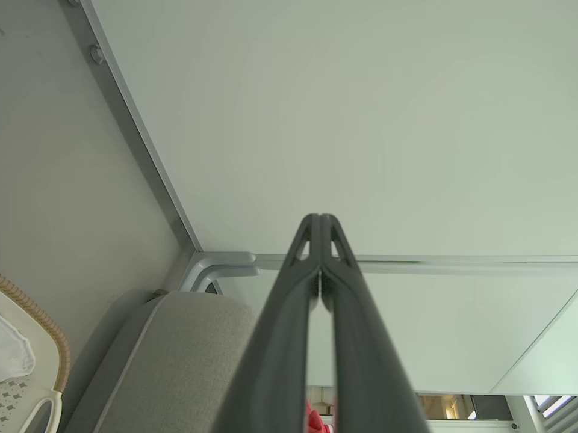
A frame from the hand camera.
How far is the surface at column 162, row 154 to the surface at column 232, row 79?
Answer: 25.0 centimetres.
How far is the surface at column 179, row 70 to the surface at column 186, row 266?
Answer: 59.7 centimetres.
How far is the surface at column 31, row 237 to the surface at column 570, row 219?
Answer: 107.4 centimetres.
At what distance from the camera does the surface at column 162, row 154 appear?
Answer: 67.3 centimetres.
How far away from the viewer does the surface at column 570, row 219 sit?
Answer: 61.5 centimetres.
